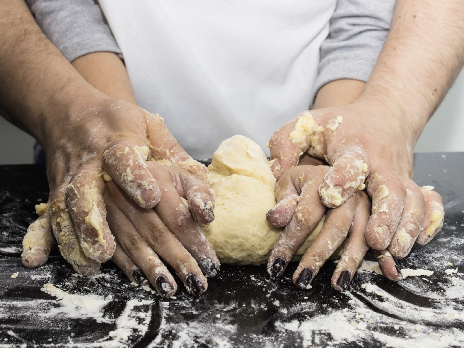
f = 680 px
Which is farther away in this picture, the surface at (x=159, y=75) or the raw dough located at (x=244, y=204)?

That would be the surface at (x=159, y=75).

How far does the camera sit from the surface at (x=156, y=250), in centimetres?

About 71.2 cm.

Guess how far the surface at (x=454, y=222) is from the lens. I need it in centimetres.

It's about 87.0 cm away.

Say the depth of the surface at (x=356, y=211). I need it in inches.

The camera is 29.5 in from the surface at (x=356, y=211).

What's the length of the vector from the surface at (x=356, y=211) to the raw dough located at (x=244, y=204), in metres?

Roughly 0.124 m.

